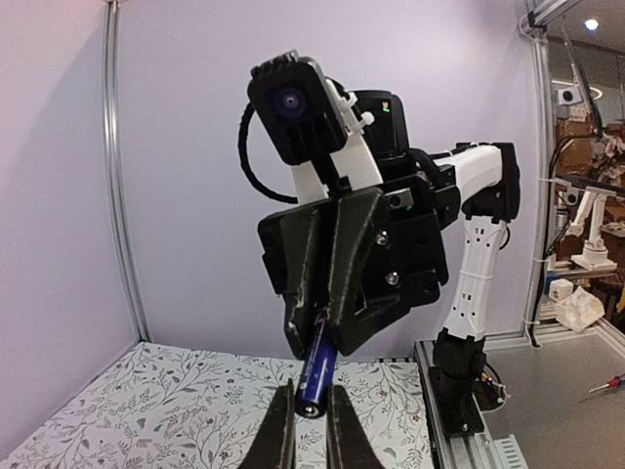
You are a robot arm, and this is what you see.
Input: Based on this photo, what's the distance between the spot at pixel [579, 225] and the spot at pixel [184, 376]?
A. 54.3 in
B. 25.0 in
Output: A. 54.3 in
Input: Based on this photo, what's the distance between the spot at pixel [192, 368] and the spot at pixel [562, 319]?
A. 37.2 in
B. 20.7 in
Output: A. 37.2 in
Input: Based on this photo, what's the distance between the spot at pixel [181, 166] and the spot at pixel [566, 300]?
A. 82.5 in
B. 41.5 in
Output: B. 41.5 in
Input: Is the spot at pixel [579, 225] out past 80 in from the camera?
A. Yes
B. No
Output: B. No
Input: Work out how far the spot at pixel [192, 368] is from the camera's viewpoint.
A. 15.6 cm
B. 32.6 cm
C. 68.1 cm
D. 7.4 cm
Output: C. 68.1 cm
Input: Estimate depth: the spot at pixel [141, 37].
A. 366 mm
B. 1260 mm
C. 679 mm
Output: C. 679 mm
